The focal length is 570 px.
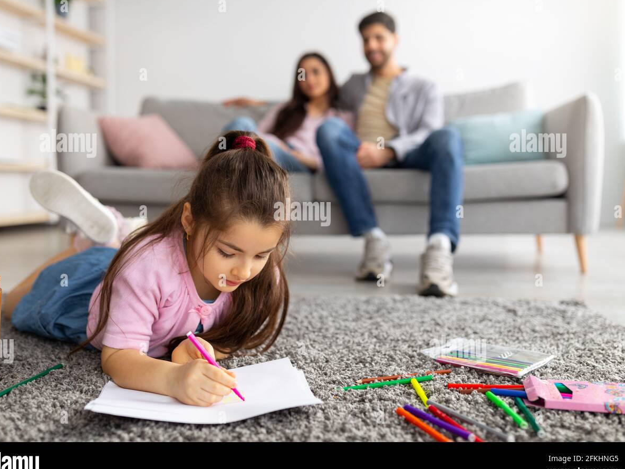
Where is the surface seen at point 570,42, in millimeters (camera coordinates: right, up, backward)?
(1760, 1303, -3919)

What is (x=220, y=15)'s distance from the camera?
161 inches

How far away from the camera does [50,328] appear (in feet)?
3.37

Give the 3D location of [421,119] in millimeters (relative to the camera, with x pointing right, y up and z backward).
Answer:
(426, 451, -2246)

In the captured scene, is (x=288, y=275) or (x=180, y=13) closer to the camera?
(x=288, y=275)

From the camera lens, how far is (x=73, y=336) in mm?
1031

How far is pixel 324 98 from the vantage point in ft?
8.06

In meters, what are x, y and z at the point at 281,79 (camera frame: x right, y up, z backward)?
(-0.22, 1.11, -4.10)

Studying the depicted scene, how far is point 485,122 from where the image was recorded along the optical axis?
90.7 inches

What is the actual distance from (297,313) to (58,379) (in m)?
0.61

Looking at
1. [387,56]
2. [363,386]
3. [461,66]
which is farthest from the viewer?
[461,66]

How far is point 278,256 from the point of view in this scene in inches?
38.3

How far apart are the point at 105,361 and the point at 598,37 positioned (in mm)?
4110

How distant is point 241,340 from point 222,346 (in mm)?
35

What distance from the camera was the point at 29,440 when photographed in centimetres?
65

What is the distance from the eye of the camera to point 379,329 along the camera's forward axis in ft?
3.89

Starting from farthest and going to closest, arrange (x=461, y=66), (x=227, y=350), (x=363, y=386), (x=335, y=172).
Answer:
(x=461, y=66) → (x=335, y=172) → (x=227, y=350) → (x=363, y=386)

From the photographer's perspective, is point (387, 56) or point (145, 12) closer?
point (387, 56)

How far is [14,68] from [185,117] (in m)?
1.59

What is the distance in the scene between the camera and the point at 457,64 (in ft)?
13.1

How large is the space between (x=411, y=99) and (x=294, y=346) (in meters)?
1.49

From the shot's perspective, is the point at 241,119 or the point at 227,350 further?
the point at 241,119

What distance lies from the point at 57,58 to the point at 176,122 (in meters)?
1.67
